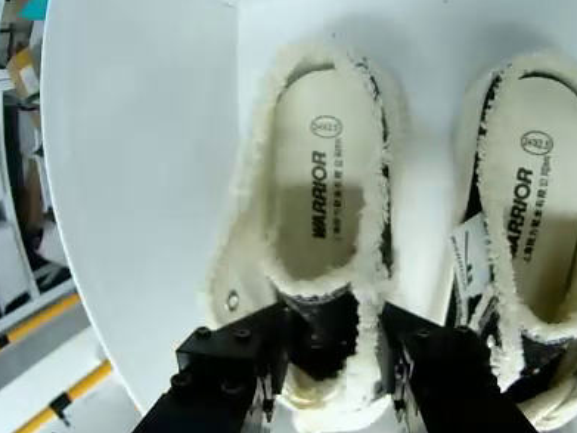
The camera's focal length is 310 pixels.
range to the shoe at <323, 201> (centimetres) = 17.3
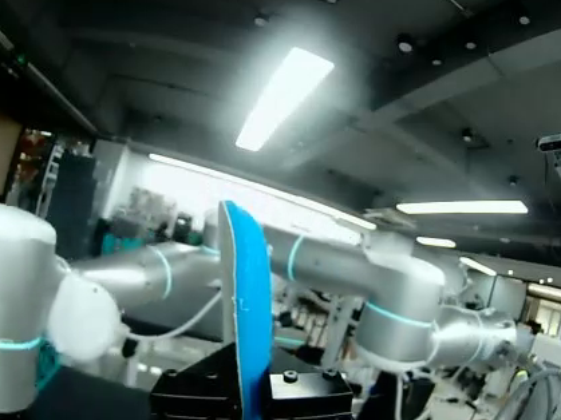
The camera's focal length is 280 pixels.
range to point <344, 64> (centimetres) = 268.7
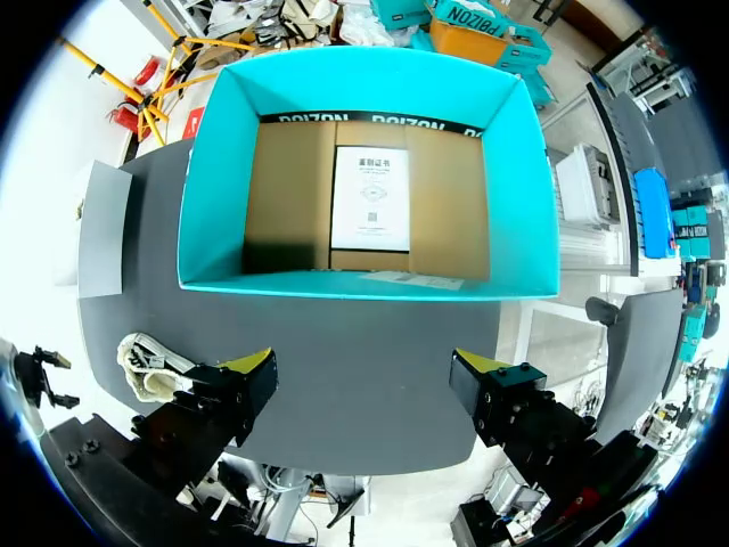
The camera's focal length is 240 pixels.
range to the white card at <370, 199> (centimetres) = 34.6
